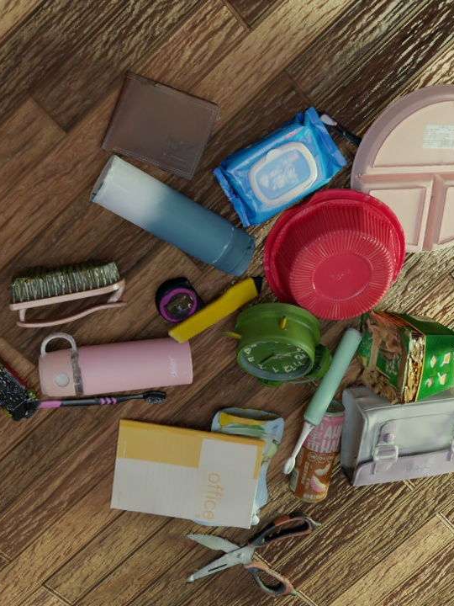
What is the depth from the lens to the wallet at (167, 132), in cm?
95.0
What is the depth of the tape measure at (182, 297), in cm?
102.2
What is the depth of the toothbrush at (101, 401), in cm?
106.3
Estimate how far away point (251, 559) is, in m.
1.181
